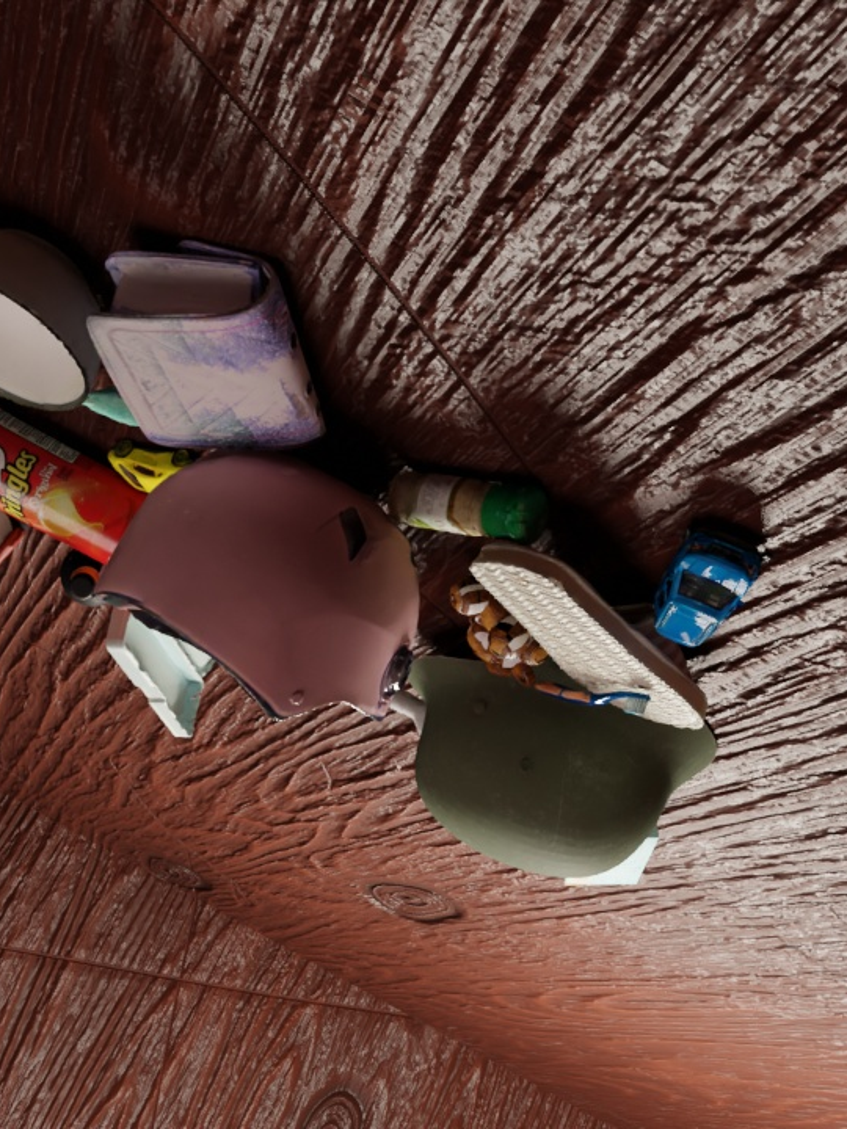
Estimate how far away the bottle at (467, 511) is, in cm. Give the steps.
Edges: (387, 496), (547, 516)
Actual size ~ 11.1 cm
Apparent size = sqrt((547 - 387)**2 + (516 - 496)**2) = 161 px
Focal length ~ 1440 px
Depth = focal length * actual size / apparent size = 1440 * 11.1 / 161 = 99.3 cm
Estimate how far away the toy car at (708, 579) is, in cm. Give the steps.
Edges: (734, 532), (674, 643)
Actual size ~ 8.3 cm
Apparent size = sqrt((734 - 674)**2 + (643 - 532)**2) = 126 px
Depth = focal length * actual size / apparent size = 1440 * 8.3 / 126 = 94.9 cm
